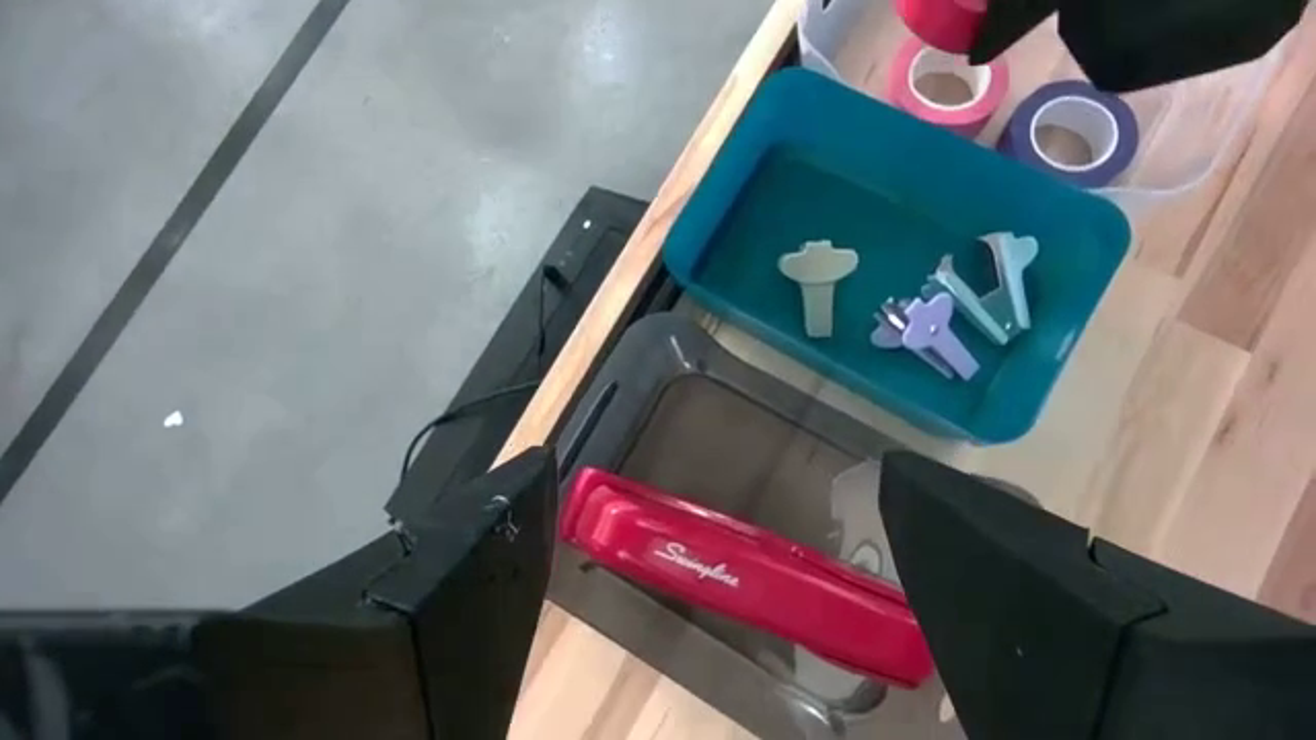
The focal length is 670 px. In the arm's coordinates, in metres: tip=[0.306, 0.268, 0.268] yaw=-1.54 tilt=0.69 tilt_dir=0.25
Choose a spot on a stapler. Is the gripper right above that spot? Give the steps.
Stapler: at (741, 603)
Spot straight below the gripper: (763, 554)
Offset right in the image ≈ -0.011 m
Offset up in the image ≈ -0.020 m
Image right, in the arm's axes = (cos(yaw), sin(yaw)) = (cos(-1.54), sin(-1.54)) = (0.031, -1.000)
Image up, in the arm's axes = (-sin(yaw), cos(yaw)) = (1.000, 0.031)
Move = offset right × image right + offset up × image up = -0.011 × (0.031, -1.000) + (-0.020) × (1.000, 0.031) = (-0.020, 0.010) m
New position = tip + move = (0.306, 0.268) + (-0.020, 0.010) = (0.286, 0.278) m
Distance to move = √((-0.020)² + 0.010²) = 0.022 m
Lined up (within 0.02 m)? 0.022 ≥ 0.02, so no
